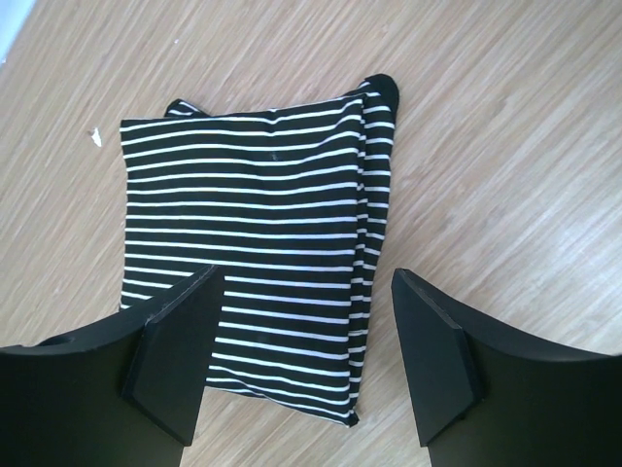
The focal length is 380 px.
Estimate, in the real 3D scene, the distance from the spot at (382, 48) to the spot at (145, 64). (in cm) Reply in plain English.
The spot at (382, 48) and the spot at (145, 64) are 21.2 centimeters apart.

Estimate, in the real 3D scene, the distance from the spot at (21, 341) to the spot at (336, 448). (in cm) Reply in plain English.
The spot at (21, 341) and the spot at (336, 448) are 33.0 centimeters apart.

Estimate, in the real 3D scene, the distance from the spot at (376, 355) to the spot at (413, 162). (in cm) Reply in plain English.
The spot at (376, 355) and the spot at (413, 162) are 11.7 centimeters apart.

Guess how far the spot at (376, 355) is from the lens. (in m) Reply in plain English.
The spot at (376, 355) appears at a camera distance of 0.227 meters.

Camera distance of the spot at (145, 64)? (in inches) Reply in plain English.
In this image, the depth of the spot at (145, 64) is roughly 13.0 inches.

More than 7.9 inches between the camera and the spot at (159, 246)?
Yep

